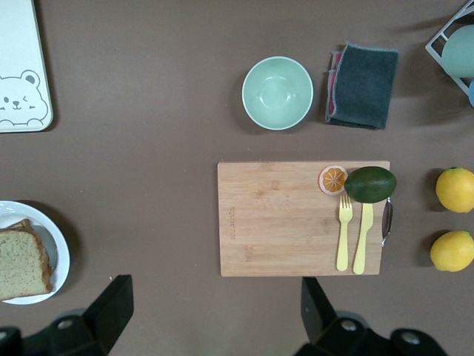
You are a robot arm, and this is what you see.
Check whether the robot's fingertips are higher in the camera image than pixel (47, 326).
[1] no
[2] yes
2
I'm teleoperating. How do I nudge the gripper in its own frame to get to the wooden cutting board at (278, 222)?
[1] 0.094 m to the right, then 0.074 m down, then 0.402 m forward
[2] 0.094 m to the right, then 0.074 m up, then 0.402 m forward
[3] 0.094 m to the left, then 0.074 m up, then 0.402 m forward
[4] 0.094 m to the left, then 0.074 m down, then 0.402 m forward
1
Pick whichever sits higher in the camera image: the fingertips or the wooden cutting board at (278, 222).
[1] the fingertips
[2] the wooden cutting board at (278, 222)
2
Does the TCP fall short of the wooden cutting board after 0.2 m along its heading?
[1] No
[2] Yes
2
